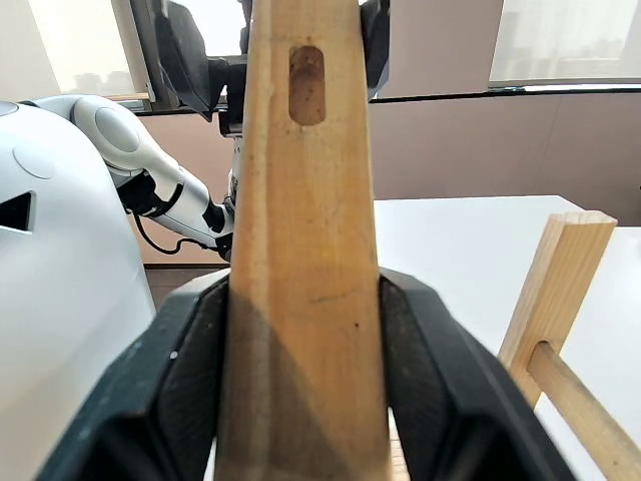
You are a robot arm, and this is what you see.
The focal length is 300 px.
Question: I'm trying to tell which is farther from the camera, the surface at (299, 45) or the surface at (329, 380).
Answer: The surface at (299, 45)

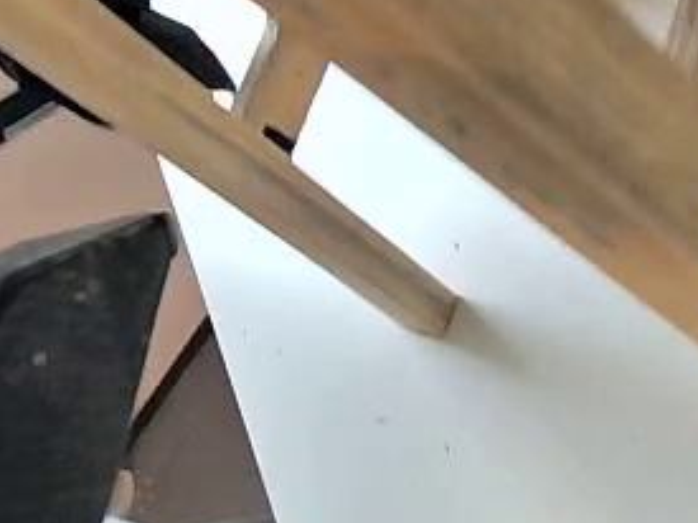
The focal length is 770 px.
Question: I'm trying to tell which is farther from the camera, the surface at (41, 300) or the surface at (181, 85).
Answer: The surface at (181, 85)

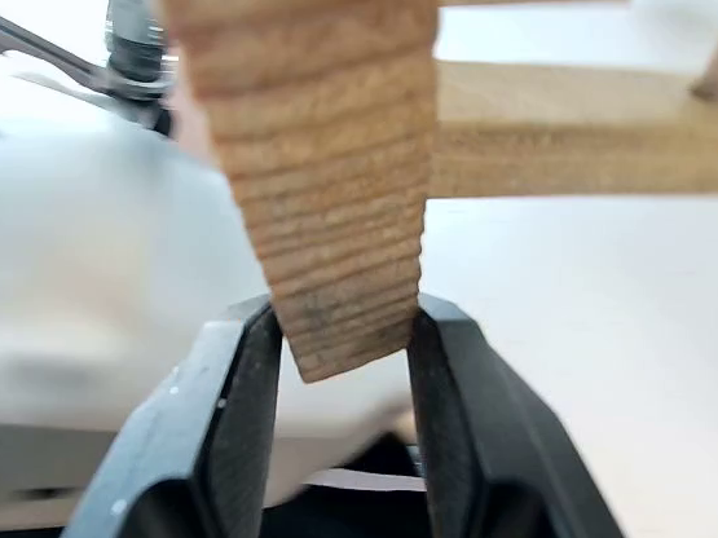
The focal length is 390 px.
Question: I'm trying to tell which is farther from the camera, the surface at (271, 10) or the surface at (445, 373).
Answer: The surface at (445, 373)

